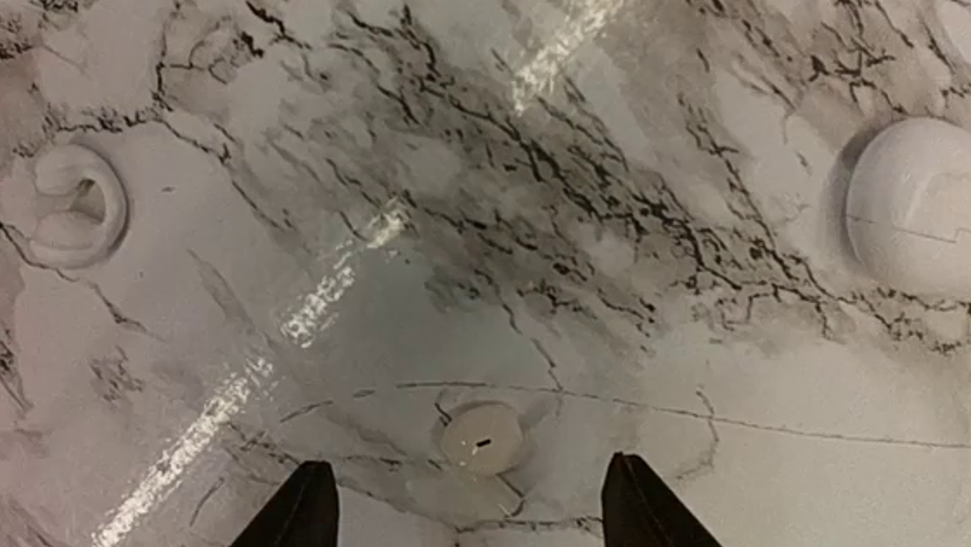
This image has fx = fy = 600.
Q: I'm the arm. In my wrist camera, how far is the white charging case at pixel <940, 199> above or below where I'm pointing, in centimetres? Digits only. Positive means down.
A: -4.2
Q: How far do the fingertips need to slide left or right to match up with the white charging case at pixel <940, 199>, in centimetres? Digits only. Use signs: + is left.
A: -9.8
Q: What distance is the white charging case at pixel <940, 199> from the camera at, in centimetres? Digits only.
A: 9.8
